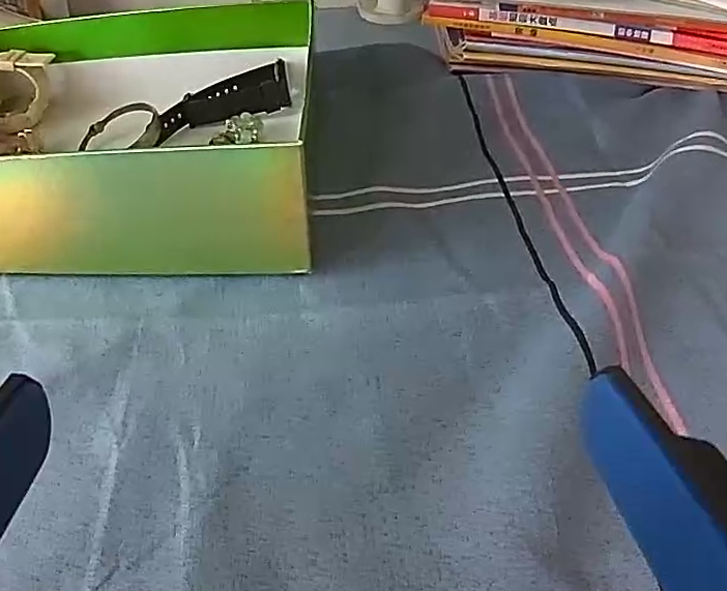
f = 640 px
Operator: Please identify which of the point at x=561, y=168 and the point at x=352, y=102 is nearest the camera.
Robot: The nearer one is the point at x=561, y=168.
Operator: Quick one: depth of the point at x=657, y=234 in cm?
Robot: Roughly 31.7 centimetres.
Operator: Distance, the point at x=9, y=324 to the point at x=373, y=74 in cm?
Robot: It's about 31.4 centimetres.
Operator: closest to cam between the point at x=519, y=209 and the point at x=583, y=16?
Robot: The point at x=519, y=209, I think.
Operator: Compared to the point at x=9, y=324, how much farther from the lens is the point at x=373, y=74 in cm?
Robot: 18.0 centimetres, approximately.
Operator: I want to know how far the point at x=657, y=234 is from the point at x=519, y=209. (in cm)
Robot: It's about 7.9 centimetres.
